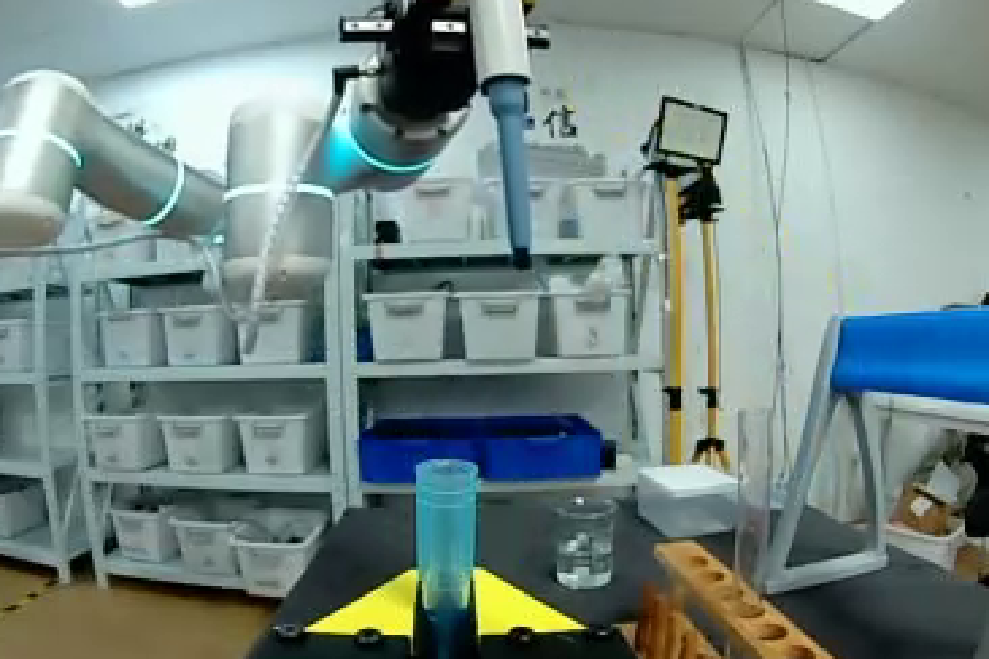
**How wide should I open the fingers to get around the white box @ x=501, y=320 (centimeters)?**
The white box @ x=501, y=320: about 24.6 centimeters.

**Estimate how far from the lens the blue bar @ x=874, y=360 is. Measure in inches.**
Somewhere near 15.3 inches.

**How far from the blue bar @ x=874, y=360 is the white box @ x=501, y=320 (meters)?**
They're about 1.537 meters apart.

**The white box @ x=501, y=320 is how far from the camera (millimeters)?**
1906 millimeters or so.

